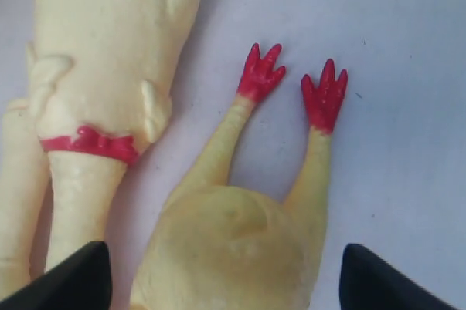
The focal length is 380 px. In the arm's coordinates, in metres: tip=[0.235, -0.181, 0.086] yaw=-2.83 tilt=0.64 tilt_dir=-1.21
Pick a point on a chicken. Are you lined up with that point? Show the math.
Chicken: pixel (228, 271)
Where the gripper would land if it went straight down: (230, 270)
Offset right in the picture ~ 0.000 m
Offset up in the picture ~ -0.001 m
Picture right, in the arm's axes = (cos(yaw), sin(yaw)) = (cos(-2.83), sin(-2.83)) = (-0.952, -0.307)
Picture up, in the arm's axes = (-sin(yaw), cos(yaw)) = (0.307, -0.952)
Move = offset right * picture right + offset up * picture up = 0.000 * (-0.952, -0.307) + (-0.001) * (0.307, -0.952) = (0.000, 0.001) m
Goal = tip + move = (0.235, -0.181) + (0.000, 0.001) = (0.235, -0.180) m
Distance to move = sqrt(0.000**2 + 0.001**2) = 0.001 m
Lined up (within 0.02 m)? 0.001 < 0.02, so yes
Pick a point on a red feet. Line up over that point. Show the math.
Red feet: pixel (324, 99)
Where the gripper would land if it went straight down: (230, 270)
Offset right in the picture ~ 0.057 m
Offset up in the picture ~ 0.101 m
Picture right, in the arm's axes = (cos(yaw), sin(yaw)) = (cos(-2.83), sin(-2.83)) = (-0.952, -0.307)
Picture up, in the arm's axes = (-sin(yaw), cos(yaw)) = (0.307, -0.952)
Move = offset right * picture right + offset up * picture up = 0.057 * (-0.952, -0.307) + 0.101 * (0.307, -0.952) = (-0.023, -0.114) m
Goal = tip + move = (0.235, -0.181) + (-0.023, -0.114) = (0.212, -0.295) m
Distance to move = sqrt((-0.023)**2 + (-0.114)**2) = 0.116 m
Lined up already (within 0.02 m)? 0.116 >= 0.02, so no
